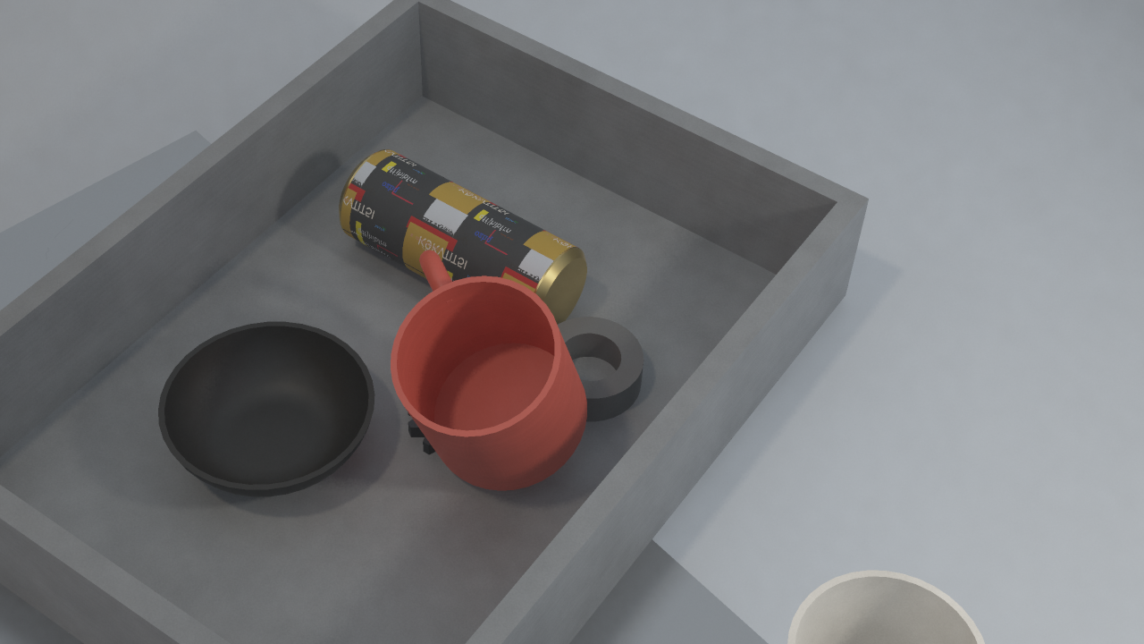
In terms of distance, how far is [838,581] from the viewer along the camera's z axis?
2.163 feet

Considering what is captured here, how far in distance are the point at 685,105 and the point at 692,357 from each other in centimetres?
20.8

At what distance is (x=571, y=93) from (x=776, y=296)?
19.1 centimetres

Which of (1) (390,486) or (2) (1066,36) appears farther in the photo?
(2) (1066,36)

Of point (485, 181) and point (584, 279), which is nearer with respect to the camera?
point (584, 279)

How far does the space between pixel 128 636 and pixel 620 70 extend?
49.4 centimetres

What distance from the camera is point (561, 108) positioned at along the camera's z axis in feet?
3.04

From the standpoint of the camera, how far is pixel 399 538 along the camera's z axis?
0.78 meters

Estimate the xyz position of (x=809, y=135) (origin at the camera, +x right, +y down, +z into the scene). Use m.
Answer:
(0.145, -0.114, 0.994)

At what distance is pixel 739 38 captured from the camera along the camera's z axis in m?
1.05

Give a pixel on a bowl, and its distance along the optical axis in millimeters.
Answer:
(266,408), 828 millimeters

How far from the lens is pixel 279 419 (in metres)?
0.82

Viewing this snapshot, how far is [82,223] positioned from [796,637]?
0.49 m

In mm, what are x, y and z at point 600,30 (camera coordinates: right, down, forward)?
(18, -188, 1053)

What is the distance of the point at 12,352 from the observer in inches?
30.63

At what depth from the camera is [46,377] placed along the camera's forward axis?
0.81 metres

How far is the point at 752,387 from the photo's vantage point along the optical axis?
0.82 m
